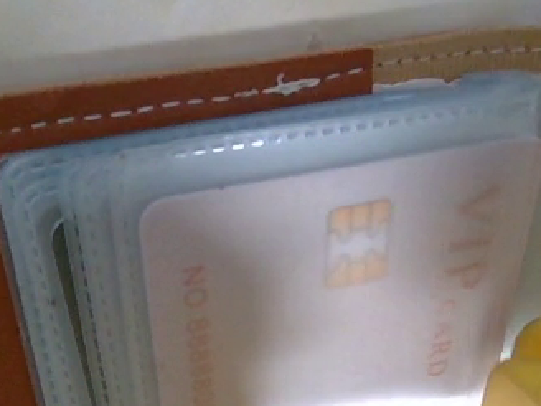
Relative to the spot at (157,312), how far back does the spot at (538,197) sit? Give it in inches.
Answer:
0.8in
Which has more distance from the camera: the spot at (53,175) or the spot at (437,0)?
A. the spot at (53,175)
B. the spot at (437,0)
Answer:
B
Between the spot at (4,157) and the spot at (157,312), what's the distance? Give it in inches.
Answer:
0.9in
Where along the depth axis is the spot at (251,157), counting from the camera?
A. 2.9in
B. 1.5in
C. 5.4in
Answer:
A
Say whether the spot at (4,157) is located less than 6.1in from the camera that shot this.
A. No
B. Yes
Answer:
B
